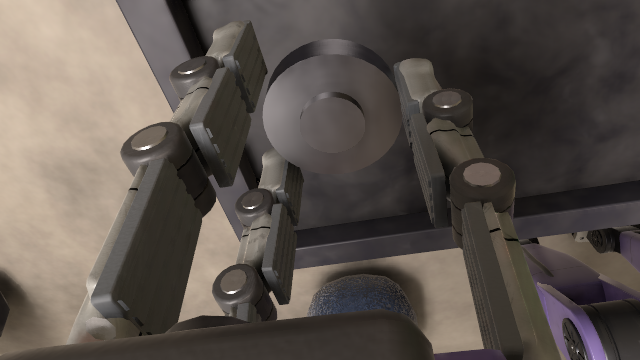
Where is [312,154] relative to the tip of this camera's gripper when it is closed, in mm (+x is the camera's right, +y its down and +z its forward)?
(-9, 9, 18)

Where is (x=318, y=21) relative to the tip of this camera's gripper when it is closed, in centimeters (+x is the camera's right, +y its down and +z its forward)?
(-0.7, -8.7, 13.5)

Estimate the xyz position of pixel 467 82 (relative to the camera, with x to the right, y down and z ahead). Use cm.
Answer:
(10.8, -7.1, 31.5)

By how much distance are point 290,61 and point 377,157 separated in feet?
0.17

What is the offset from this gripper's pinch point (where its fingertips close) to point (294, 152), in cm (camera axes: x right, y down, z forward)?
(-1.7, 0.8, 1.8)

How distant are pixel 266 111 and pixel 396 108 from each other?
0.05 m

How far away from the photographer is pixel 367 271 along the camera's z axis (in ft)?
3.48

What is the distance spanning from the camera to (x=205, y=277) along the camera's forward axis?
1.09 m

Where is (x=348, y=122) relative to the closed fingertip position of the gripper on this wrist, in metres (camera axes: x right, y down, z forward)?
(0.004, -0.002, 0.004)

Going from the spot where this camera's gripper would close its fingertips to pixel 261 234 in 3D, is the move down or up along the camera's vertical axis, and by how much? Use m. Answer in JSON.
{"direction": "down", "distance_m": 0.037}

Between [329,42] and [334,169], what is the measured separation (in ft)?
0.17

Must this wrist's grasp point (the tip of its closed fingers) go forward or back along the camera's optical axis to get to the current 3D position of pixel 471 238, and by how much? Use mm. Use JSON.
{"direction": "back", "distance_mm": 60}

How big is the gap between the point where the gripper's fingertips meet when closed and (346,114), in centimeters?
0.6

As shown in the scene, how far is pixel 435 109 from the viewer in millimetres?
128

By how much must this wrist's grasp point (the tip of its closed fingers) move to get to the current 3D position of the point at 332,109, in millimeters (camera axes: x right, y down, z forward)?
(-2, -6, 0)

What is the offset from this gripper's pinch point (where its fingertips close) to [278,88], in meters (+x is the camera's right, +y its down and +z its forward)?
(-0.021, -0.014, 0.000)

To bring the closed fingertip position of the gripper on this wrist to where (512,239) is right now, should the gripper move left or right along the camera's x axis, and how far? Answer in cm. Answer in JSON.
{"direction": "right", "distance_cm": 3.5}

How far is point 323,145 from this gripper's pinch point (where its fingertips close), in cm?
1.3

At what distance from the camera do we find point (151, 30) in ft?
0.88

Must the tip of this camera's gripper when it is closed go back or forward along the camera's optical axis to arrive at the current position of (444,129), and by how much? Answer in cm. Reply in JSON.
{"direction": "back", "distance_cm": 3.1}
